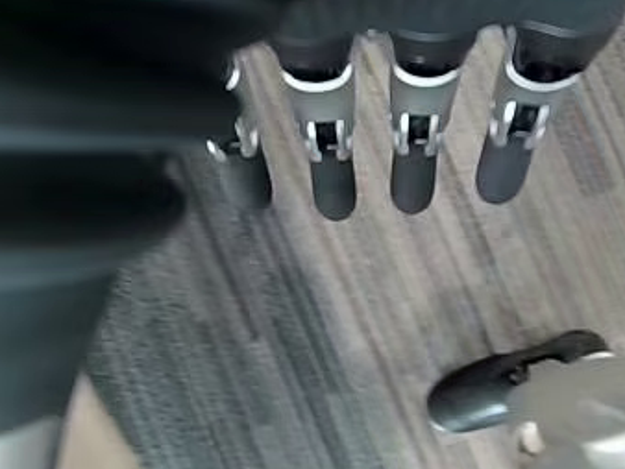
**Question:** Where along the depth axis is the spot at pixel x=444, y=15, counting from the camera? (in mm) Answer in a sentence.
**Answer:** The z-distance from the camera to the spot at pixel x=444, y=15 is 89 mm.

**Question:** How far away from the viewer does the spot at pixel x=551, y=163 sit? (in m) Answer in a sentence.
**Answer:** The estimated depth of the spot at pixel x=551, y=163 from the camera is 0.605 m.

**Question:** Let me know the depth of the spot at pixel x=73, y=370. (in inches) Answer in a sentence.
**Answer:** The camera is separated from the spot at pixel x=73, y=370 by 3.2 in.

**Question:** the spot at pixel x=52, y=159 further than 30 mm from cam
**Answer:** Yes.

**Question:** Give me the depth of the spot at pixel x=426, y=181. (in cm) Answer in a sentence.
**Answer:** The z-distance from the camera to the spot at pixel x=426, y=181 is 18.5 cm.

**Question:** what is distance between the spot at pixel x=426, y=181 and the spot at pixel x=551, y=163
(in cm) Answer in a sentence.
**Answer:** The estimated distance from the spot at pixel x=551, y=163 to the spot at pixel x=426, y=181 is 47.3 cm.

